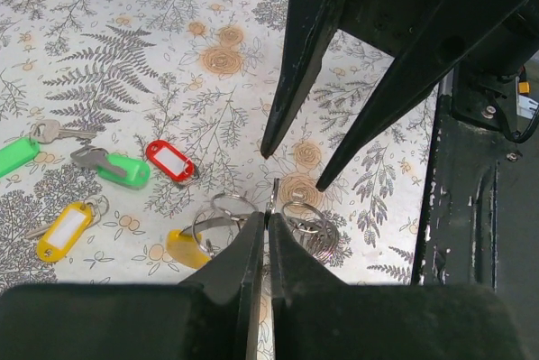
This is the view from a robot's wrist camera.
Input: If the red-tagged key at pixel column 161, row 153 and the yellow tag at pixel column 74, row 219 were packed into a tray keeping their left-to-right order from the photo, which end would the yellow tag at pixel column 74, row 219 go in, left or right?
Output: left
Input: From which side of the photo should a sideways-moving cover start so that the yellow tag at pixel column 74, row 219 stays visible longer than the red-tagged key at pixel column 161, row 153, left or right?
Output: right
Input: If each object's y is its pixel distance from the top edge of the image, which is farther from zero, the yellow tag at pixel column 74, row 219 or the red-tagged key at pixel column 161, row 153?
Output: the yellow tag
